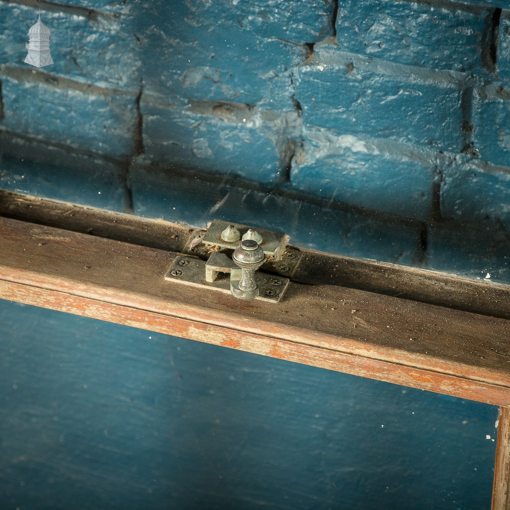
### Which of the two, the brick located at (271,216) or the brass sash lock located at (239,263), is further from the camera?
The brick

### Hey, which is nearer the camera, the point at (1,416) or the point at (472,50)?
The point at (472,50)

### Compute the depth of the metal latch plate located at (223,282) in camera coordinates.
Around 608 millimetres

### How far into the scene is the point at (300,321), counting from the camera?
Around 586 millimetres

